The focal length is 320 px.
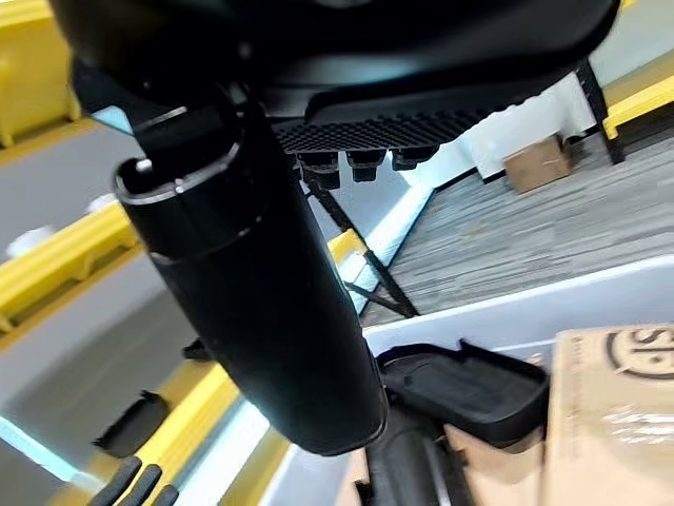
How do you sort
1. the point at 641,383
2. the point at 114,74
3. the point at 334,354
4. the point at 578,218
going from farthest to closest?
1. the point at 578,218
2. the point at 641,383
3. the point at 334,354
4. the point at 114,74

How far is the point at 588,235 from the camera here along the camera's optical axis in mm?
1189

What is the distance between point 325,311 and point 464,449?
1.489ft

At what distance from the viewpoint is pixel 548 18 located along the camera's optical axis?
43 millimetres

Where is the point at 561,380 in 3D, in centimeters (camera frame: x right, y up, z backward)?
(27.2, -14.1, -38.5)

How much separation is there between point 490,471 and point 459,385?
0.115m

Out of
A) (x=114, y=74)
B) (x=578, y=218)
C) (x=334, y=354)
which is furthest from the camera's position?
(x=578, y=218)

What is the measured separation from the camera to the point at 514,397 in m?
0.412

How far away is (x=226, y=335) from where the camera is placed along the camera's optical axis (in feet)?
0.194

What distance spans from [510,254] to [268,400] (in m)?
1.569

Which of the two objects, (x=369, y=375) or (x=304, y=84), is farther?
(x=369, y=375)

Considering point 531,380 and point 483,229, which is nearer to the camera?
point 531,380

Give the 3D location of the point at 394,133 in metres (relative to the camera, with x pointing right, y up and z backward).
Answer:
(0.012, 0.028, -0.068)

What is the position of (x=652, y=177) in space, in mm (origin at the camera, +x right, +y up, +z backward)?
(1163, 314, -1164)

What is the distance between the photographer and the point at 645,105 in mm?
1199

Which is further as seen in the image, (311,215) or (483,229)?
(483,229)

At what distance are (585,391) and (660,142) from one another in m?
1.502

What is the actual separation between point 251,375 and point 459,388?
0.478 meters

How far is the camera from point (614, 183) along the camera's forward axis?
128.8cm

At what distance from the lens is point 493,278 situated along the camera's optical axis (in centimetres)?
137.9

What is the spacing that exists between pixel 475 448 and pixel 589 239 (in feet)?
3.653

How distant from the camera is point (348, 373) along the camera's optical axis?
0.070m

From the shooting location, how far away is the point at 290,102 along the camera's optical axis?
0.056m
